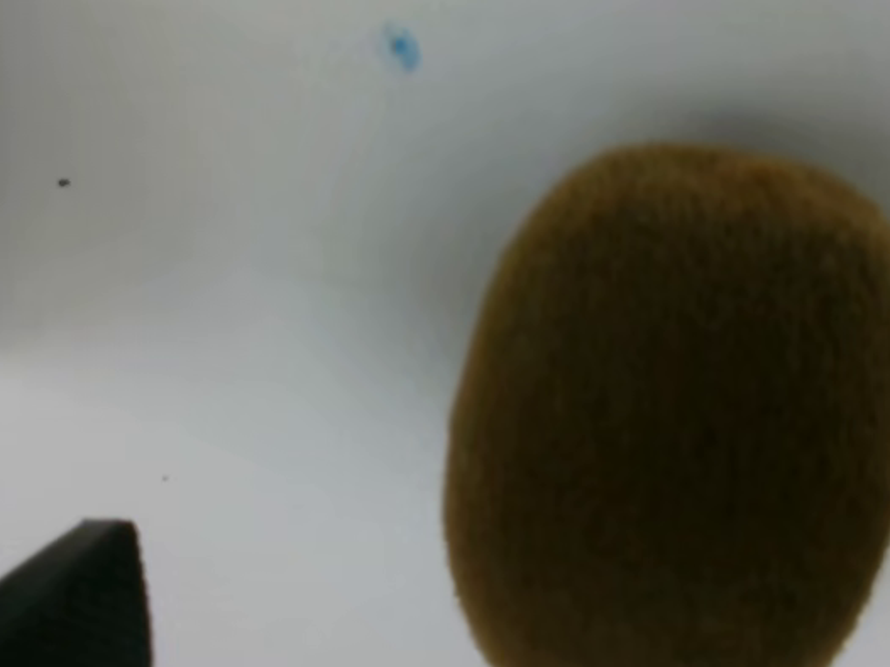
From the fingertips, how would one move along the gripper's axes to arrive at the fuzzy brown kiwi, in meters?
right 0.015, then up 0.024, then back 0.005
